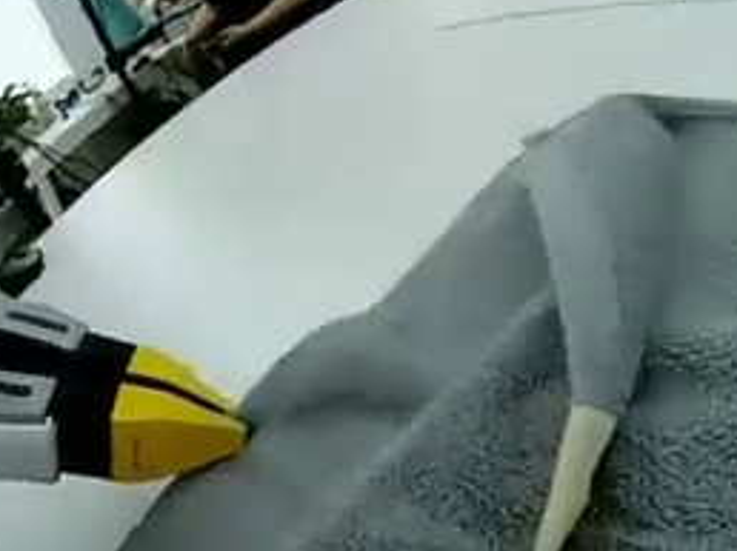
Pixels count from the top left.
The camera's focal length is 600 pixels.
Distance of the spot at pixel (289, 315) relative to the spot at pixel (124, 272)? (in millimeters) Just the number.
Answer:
223
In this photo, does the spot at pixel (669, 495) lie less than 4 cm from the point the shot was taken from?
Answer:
No.
